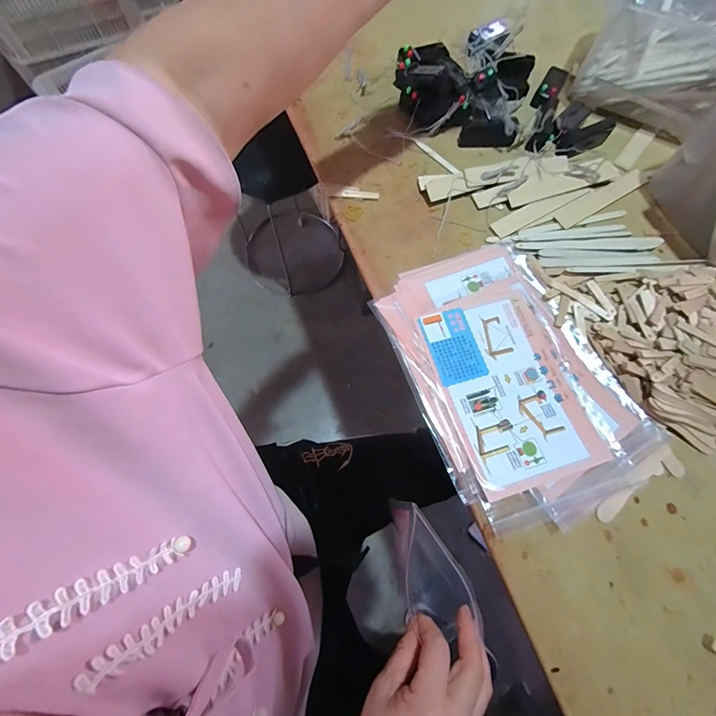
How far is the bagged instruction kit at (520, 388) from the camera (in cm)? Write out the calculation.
Edge pixels: (403, 272), (594, 511)
Actual span ≈ 34.1 cm
Span in pixels = sqrt((594 - 403)^2 + (511 - 272)^2) = 306 px
Focal length ≈ 350 px
Distance from the camera = focal length * actual span / span in pixels = 350 * 34.1 / 306 = 39.0 cm
